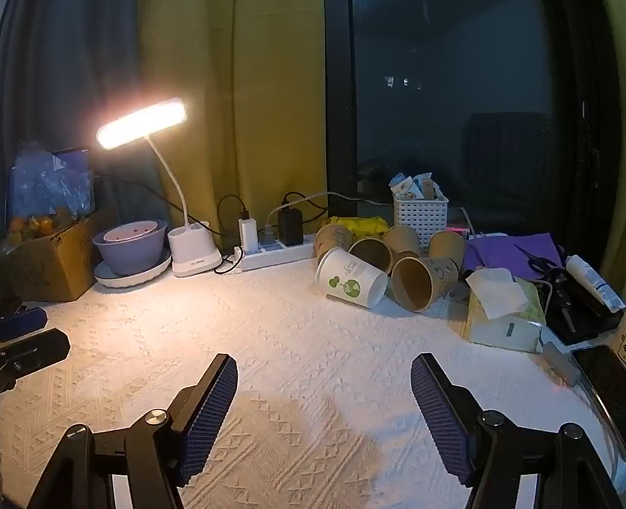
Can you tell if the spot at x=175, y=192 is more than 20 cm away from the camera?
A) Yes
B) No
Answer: A
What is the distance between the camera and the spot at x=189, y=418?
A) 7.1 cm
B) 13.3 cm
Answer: A
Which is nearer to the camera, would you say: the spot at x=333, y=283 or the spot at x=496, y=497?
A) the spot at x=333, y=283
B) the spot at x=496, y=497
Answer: B
